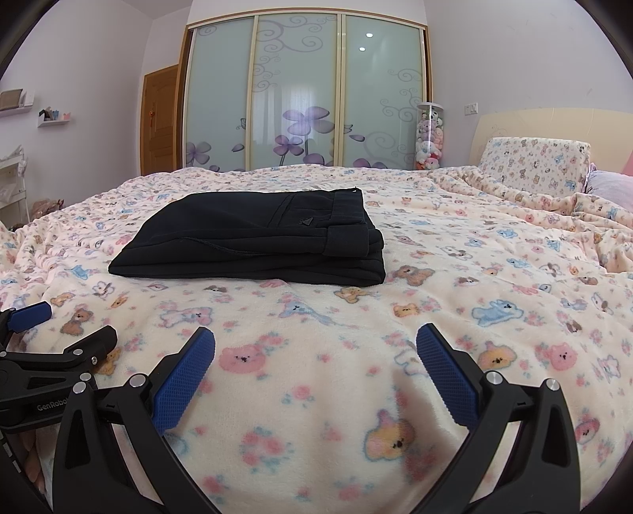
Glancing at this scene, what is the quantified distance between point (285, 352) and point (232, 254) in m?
0.13

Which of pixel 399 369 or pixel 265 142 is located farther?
pixel 265 142

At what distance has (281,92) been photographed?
1.94 meters

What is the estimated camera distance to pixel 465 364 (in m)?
0.07

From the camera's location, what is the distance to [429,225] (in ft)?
1.38

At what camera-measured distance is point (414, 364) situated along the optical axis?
0.12m

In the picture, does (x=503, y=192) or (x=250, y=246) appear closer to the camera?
(x=250, y=246)

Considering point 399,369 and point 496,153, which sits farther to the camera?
point 496,153

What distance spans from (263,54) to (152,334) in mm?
2628

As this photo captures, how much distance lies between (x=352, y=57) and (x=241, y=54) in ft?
3.60

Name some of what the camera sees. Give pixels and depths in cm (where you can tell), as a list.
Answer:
- headboard [554, 122]
- sliding-door wardrobe [305, 99]: 196.9 cm
- bed [454, 276]: 22.4 cm
- pillow [534, 166]

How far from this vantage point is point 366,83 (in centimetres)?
189.0

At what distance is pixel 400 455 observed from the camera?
0.239ft

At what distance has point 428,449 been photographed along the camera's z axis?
73 millimetres

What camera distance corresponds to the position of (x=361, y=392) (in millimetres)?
106

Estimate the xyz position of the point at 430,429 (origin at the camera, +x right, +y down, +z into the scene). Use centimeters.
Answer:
(5.1, 7.9, 8.2)

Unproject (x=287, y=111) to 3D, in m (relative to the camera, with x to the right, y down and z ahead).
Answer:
(-0.289, -1.367, 2.019)

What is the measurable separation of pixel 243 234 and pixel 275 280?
6.4 centimetres
